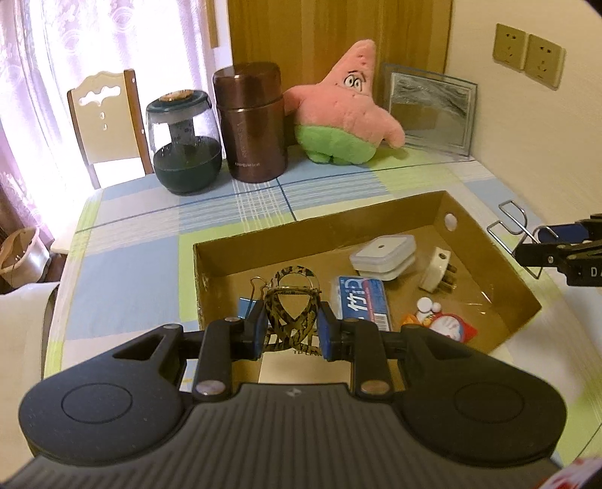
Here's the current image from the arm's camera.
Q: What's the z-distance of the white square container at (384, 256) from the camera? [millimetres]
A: 287
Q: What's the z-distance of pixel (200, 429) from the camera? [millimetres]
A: 45
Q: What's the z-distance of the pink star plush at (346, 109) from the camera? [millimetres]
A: 425
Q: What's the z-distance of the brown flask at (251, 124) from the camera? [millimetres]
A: 413
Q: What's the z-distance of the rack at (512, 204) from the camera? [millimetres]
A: 431
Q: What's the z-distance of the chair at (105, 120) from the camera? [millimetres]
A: 880
